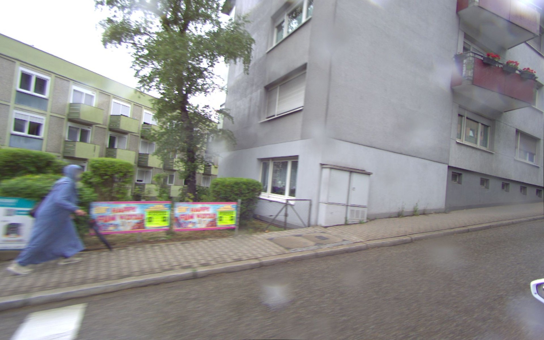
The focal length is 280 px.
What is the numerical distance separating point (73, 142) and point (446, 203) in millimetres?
23761

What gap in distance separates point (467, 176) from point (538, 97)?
813 cm

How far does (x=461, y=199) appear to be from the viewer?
11365 millimetres

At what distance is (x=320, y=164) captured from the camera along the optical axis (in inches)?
300

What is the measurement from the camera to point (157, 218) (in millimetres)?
5744

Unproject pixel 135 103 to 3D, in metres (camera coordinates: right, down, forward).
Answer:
(-13.08, -6.22, 26.23)

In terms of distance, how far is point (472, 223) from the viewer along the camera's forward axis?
327 inches

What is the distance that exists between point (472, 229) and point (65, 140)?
25.0 meters

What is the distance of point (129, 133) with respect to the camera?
26.0m

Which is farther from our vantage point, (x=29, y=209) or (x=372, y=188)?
(x=372, y=188)

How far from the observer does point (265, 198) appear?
10.0 metres

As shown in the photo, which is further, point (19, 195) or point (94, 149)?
point (94, 149)

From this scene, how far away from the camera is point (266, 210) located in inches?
390

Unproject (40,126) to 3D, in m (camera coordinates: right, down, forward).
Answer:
(-16.38, -3.09, 19.58)

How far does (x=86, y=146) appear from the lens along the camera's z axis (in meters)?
21.2

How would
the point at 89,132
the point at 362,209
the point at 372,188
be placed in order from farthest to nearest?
the point at 89,132
the point at 372,188
the point at 362,209

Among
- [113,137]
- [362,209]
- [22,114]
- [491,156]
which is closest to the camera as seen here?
[362,209]

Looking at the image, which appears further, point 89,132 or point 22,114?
point 89,132

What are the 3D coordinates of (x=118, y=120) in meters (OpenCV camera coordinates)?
(-13.12, -4.20, 23.51)

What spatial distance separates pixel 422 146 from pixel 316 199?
15.8 ft

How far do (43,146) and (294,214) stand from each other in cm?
2067

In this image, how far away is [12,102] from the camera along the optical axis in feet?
59.4

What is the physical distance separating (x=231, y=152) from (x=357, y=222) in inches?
293
